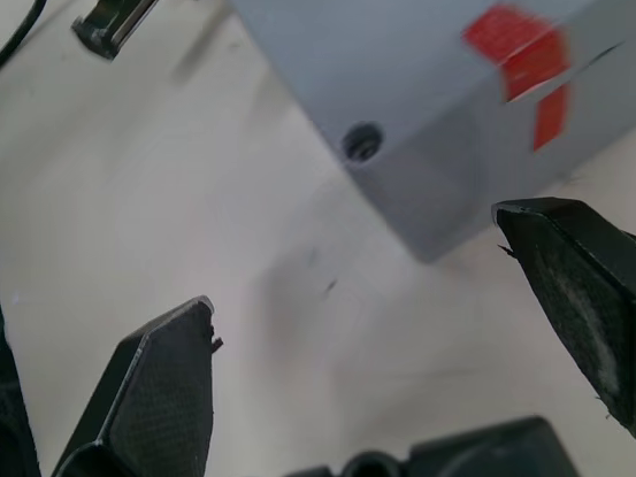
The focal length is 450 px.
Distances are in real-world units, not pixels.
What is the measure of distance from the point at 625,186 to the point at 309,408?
0.096 meters

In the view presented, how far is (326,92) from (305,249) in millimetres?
59

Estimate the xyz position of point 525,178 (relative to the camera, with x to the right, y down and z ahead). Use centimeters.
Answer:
(4.8, -1.4, 10.4)

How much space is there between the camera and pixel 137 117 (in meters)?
0.178

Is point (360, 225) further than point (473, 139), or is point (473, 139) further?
point (360, 225)

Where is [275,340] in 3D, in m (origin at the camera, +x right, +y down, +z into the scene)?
(-0.012, 0.028, 0.125)

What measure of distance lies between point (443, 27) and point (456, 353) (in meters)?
0.072

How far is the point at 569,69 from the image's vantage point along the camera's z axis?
3.00 inches

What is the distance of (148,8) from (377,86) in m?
0.120

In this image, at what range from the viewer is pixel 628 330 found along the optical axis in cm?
6.3

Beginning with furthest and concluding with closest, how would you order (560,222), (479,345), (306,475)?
(479,345)
(560,222)
(306,475)

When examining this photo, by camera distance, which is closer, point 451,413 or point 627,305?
point 627,305

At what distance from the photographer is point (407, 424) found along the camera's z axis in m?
0.107

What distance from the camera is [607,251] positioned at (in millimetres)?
69

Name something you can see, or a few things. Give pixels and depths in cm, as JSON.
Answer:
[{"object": "red sticker", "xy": [514, 38], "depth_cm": 7.0}]

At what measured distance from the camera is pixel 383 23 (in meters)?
0.087

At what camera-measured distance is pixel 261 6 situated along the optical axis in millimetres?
102

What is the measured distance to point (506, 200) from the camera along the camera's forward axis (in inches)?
4.20
